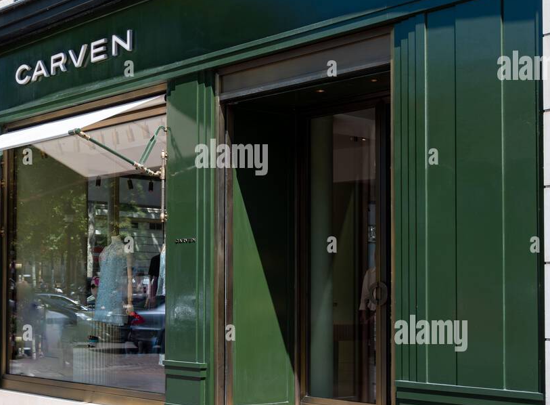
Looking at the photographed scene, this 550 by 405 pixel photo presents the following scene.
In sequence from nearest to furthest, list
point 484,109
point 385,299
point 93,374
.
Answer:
point 484,109
point 385,299
point 93,374

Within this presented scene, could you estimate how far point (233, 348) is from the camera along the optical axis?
27.9 ft

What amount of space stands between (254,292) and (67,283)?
316 centimetres

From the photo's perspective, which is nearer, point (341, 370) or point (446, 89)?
point (446, 89)

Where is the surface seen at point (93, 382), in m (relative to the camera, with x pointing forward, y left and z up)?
(10.15, 2.06, -2.04)

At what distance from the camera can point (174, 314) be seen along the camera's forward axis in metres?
8.87

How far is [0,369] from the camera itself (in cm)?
1152

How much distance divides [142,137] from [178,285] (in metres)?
1.74

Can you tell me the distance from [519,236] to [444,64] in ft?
4.65

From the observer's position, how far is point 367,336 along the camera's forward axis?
28.8ft

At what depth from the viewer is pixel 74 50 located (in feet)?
34.3

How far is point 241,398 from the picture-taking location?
852cm

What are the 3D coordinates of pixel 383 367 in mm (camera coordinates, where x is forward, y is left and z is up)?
(8450, -1005, -1532)

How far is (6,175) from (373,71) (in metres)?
6.22

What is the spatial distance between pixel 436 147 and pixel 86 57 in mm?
5070

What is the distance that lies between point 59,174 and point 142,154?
80.9 inches

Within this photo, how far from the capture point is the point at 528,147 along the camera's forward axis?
20.1 ft

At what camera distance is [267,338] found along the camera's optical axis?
28.7 feet

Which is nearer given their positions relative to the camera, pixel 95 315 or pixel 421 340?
pixel 421 340

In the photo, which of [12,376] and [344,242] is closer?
[344,242]

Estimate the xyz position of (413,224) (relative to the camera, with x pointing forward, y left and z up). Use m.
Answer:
(6.82, -1.03, -0.16)

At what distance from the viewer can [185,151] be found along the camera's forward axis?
29.2 ft

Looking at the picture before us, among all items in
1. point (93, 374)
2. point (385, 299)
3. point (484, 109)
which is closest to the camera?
point (484, 109)
